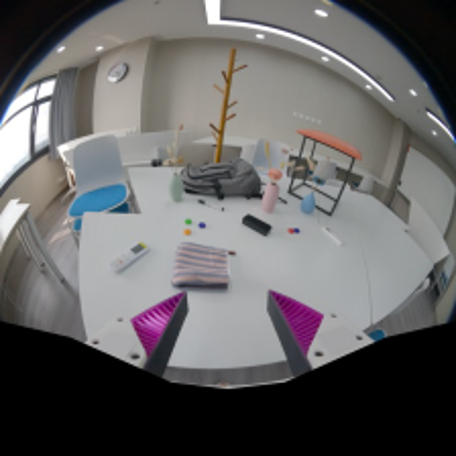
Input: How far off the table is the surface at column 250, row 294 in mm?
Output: 0 mm
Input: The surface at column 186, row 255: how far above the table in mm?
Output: 22 mm
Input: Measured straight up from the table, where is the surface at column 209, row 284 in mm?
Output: 19 mm
